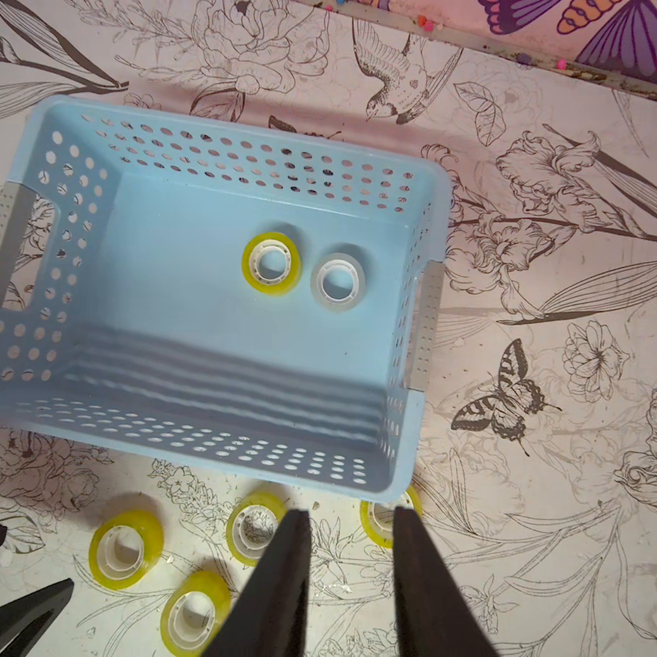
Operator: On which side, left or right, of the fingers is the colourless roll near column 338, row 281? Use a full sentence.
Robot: The lateral correction needed for the colourless roll near column 338, row 281 is to the left.
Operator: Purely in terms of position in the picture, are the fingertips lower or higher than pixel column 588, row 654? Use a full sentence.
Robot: In the picture, the fingertips appear higher than pixel column 588, row 654.
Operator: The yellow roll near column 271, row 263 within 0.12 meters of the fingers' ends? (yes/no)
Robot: no
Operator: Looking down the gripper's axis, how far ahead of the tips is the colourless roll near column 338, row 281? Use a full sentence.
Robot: The axial distance from the jaws to the colourless roll near column 338, row 281 is 242 millimeters.
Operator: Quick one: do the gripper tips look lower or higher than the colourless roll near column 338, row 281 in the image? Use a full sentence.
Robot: In the image, the gripper tips appear lower than the colourless roll near column 338, row 281.
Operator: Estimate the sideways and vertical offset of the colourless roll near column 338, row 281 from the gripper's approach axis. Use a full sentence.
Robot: The alignment correction needed for the colourless roll near column 338, row 281 in the tool frame is 14 millimeters left and 25 millimeters down.
